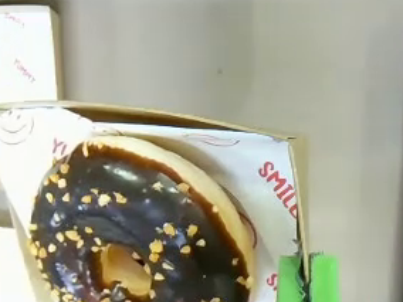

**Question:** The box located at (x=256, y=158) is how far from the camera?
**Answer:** 5.5 inches

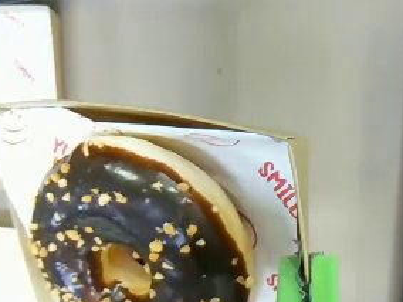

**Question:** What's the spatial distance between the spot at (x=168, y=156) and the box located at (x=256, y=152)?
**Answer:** 0.9 inches

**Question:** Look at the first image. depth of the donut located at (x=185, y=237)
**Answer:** 5.5 inches

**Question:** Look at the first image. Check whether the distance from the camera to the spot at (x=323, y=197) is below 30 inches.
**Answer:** yep

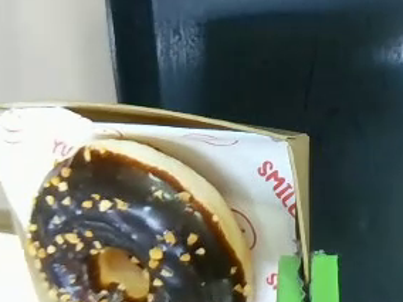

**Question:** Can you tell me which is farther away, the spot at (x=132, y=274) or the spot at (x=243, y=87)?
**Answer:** the spot at (x=243, y=87)

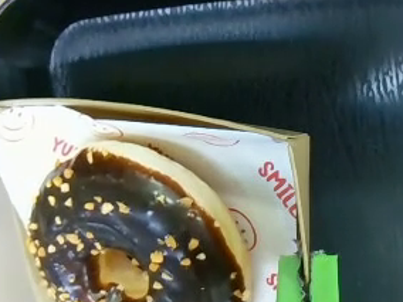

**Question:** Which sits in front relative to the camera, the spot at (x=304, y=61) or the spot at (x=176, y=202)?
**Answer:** the spot at (x=176, y=202)

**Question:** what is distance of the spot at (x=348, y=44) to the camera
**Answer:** 7.8 inches

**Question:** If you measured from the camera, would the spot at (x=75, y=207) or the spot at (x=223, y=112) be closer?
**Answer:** the spot at (x=75, y=207)

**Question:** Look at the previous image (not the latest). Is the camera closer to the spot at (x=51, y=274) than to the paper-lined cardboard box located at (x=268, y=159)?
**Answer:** nope

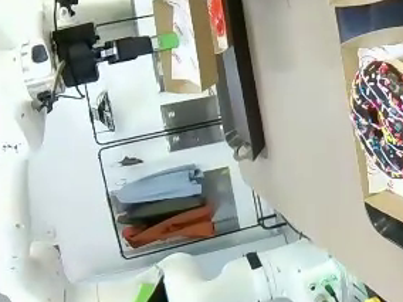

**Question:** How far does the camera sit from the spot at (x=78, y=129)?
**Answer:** 172.6 inches

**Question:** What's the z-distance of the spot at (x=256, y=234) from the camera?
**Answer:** 180.8 inches

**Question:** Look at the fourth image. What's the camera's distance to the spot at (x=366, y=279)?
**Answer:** 9.2 inches

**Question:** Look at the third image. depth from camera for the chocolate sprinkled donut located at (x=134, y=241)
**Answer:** 5.6 inches

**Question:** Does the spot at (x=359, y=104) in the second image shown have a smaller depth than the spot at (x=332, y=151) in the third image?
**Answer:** nope

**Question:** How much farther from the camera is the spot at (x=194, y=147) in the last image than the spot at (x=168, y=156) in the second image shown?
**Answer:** 172.5 inches

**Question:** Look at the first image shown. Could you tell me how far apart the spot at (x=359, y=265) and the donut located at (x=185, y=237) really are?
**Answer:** 11.5 inches

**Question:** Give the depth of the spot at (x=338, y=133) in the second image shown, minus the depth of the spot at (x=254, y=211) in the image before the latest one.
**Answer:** 8.4 inches

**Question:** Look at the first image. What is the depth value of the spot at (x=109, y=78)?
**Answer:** 15.4 inches

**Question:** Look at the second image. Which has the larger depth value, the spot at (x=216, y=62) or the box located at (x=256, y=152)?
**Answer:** the spot at (x=216, y=62)

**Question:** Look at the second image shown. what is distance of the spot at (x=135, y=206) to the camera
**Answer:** 5.5 inches

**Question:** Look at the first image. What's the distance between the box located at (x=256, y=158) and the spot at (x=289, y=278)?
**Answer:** 1.3 inches

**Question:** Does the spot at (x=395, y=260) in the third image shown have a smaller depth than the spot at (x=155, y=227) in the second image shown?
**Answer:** nope

